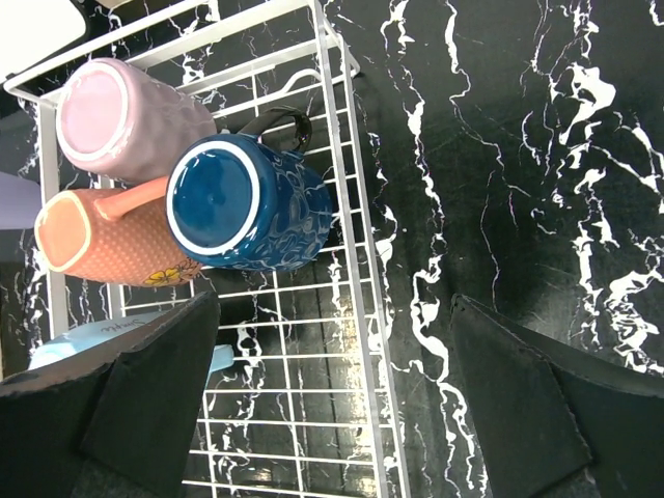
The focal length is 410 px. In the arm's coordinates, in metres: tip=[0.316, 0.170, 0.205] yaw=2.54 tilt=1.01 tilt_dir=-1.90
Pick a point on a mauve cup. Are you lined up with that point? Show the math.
Mauve cup: pixel (126, 125)
Spot straight below the gripper: (429, 295)
Error right in the picture ≈ -0.175 m
Error up in the picture ≈ 0.119 m
Picture right, in the arm's axes = (cos(yaw), sin(yaw)) = (cos(2.54), sin(2.54)) = (-0.824, 0.566)
Picture up, in the arm's axes = (-sin(yaw), cos(yaw)) = (-0.566, -0.824)
Move = error right × picture right + error up × picture up = -0.175 × (-0.824, 0.566) + 0.119 × (-0.566, -0.824) = (0.077, -0.197) m
Goal = tip + move = (0.316, 0.170) + (0.077, -0.197) = (0.393, -0.027) m
Length of the move = √(0.077² + (-0.197)²) = 0.212 m
Lined up (within 0.02 m)? 0.212 ≥ 0.02, so no
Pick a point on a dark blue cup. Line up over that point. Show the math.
Dark blue cup: pixel (247, 208)
Spot straight below the gripper: (429, 295)
Error right in the picture ≈ -0.078 m
Error up in the picture ≈ 0.054 m
Picture right, in the arm's axes = (cos(yaw), sin(yaw)) = (cos(2.54), sin(2.54)) = (-0.824, 0.566)
Picture up, in the arm's axes = (-sin(yaw), cos(yaw)) = (-0.566, -0.824)
Move = error right × picture right + error up × picture up = -0.078 × (-0.824, 0.566) + 0.054 × (-0.566, -0.824) = (0.034, -0.089) m
Goal = tip + move = (0.316, 0.170) + (0.034, -0.089) = (0.350, 0.081) m
Length of the move = √(0.034² + (-0.089)²) = 0.095 m
Lined up before moving (within 0.02 m)? 0.095 ≥ 0.02, so no
